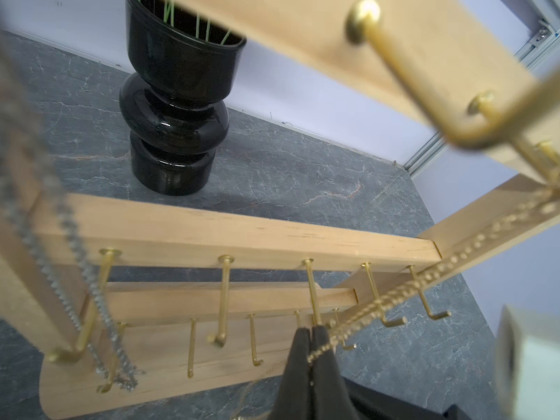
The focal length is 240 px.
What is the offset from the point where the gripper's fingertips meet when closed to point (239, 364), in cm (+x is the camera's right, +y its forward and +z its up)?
(-4.8, 14.1, -9.0)

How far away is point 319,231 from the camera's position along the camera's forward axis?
12.1 centimetres

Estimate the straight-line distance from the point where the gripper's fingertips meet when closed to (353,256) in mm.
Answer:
46

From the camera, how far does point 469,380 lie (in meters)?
0.335

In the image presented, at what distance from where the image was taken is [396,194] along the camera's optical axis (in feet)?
1.796

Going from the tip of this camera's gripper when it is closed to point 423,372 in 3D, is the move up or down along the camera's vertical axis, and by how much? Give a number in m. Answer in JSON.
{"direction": "down", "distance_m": 0.164}

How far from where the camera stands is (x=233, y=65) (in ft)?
0.711

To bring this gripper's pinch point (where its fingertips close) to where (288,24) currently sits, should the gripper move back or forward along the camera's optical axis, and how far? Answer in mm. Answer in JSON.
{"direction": "back", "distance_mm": 49}

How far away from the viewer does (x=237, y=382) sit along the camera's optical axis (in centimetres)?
22.9

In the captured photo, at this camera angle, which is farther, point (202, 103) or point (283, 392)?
point (202, 103)

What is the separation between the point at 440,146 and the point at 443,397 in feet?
1.828

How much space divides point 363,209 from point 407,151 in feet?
1.059

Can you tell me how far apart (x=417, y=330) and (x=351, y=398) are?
0.308m

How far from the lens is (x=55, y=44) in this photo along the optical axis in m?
0.374

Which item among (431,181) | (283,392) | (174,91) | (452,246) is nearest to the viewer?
(283,392)

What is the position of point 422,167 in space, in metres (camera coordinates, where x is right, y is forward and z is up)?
(0.426, 0.662, 0.120)

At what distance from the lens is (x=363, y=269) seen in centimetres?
12.9

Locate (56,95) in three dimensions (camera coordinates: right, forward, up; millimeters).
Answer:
(-279, 327, 136)

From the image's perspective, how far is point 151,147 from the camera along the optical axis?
0.269m

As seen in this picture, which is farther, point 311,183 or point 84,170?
point 311,183

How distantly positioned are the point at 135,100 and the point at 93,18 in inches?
10.19

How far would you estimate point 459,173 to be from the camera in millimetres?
569

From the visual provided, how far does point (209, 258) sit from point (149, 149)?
218mm

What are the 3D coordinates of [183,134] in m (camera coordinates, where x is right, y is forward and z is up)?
(-0.095, 0.247, 0.071)

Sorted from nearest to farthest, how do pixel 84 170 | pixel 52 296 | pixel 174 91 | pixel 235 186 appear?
pixel 52 296, pixel 174 91, pixel 84 170, pixel 235 186

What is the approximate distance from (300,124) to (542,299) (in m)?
0.580
